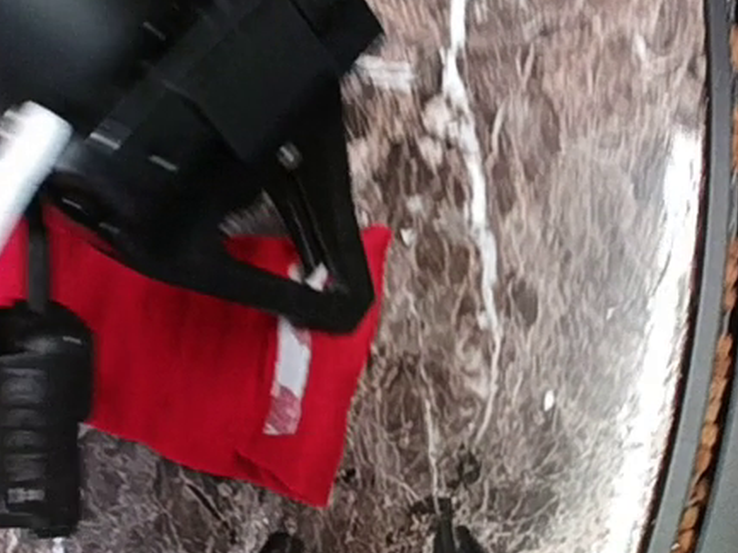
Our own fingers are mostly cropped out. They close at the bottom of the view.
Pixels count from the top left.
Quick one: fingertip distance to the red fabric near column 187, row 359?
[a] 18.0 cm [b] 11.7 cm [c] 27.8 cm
b
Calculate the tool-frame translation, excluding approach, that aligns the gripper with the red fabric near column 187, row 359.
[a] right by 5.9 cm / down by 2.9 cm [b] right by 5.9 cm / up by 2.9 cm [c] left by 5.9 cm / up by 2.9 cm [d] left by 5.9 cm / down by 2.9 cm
d
